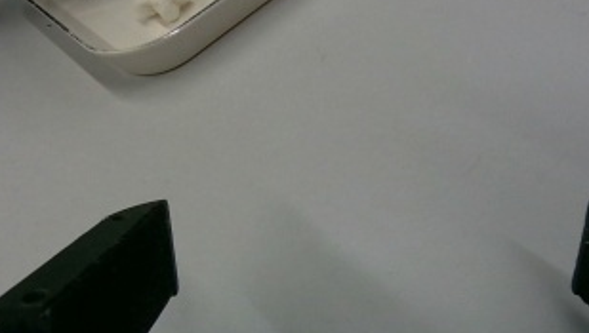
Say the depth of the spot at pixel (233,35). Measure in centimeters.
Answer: 19.5 centimeters.
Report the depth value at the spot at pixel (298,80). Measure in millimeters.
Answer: 166 millimeters.
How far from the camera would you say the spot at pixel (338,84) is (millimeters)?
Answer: 159 millimeters.
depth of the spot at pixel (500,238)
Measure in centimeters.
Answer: 10.7 centimeters.
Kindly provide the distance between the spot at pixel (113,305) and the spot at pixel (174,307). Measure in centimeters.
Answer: 5.3 centimeters.
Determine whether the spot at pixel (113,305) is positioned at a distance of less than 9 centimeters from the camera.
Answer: Yes.
